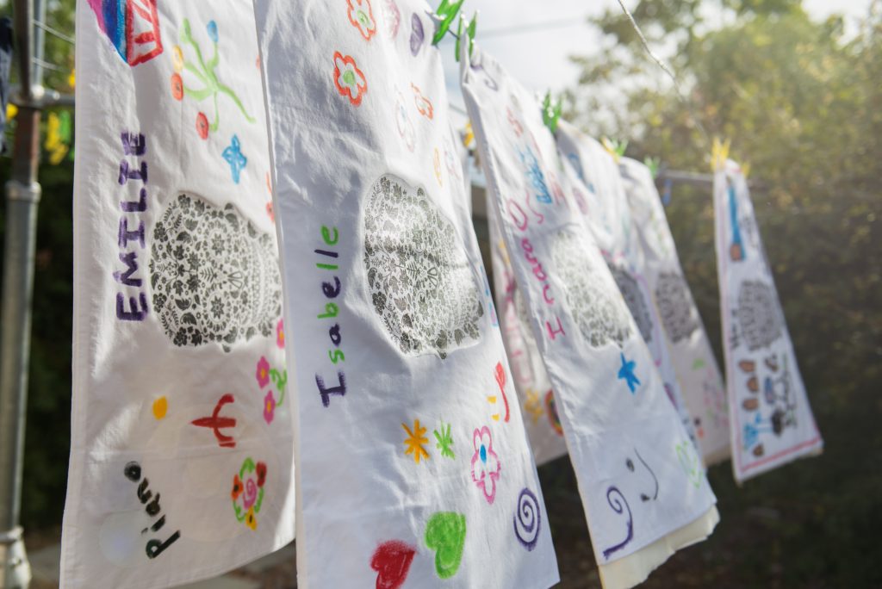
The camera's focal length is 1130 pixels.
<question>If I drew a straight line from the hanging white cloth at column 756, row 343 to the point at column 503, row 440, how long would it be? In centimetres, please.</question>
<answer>114.5cm.</answer>
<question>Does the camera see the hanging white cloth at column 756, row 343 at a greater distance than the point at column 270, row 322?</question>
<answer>Yes.</answer>
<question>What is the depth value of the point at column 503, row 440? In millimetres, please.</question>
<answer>1436mm.</answer>
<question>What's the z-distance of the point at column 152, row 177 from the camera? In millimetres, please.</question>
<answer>1355mm.</answer>
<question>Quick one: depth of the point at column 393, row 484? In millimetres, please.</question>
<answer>1253mm.</answer>
